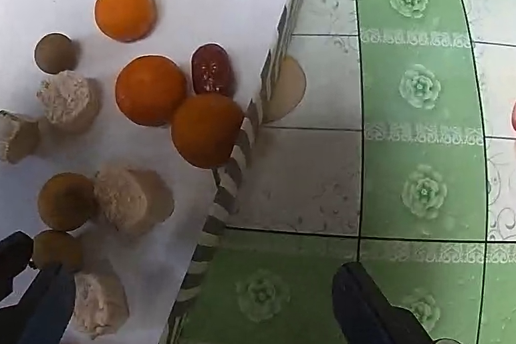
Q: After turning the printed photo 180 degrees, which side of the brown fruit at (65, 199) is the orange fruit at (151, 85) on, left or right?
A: Left
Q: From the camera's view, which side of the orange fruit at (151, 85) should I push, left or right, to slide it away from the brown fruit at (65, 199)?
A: Left
